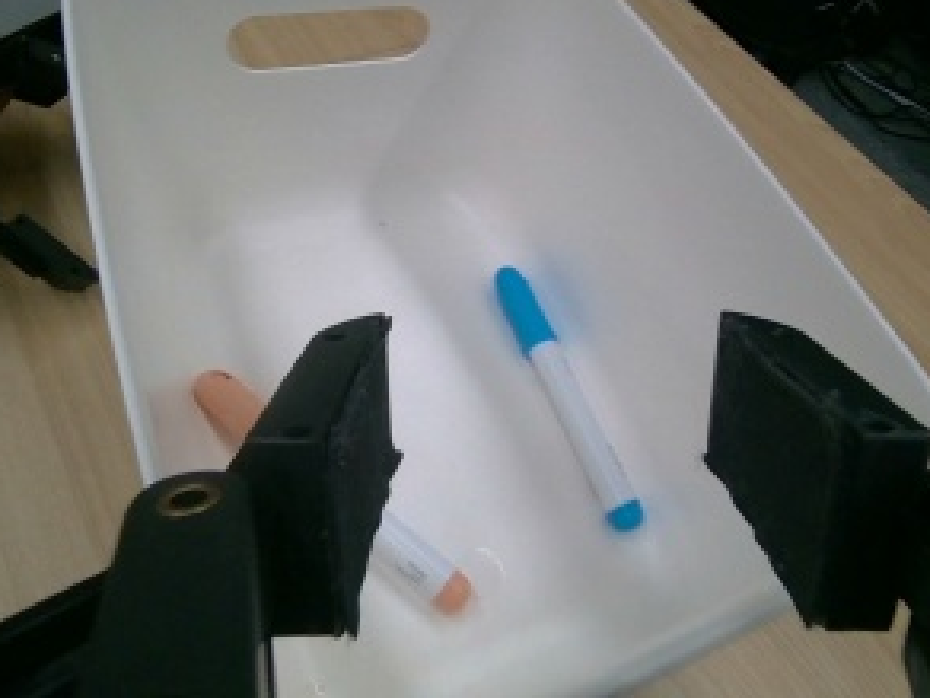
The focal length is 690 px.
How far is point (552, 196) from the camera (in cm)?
32.0
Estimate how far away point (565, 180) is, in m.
0.31
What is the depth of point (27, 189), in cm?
32.8
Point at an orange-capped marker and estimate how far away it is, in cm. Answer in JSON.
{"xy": [224, 403], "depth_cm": 26.5}
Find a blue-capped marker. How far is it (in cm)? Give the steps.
Position in the image: (568, 396)
Edges: (501, 267), (632, 529)
Size in pixels = sqrt((632 - 501)^2 + (529 - 267)^2) = 293 px
Actual size ≈ 13.1 cm
Depth = focal length * actual size / size in pixels = 690 * 13.1 / 293 = 30.8 cm
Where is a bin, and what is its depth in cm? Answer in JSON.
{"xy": [221, 231], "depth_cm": 31.8}
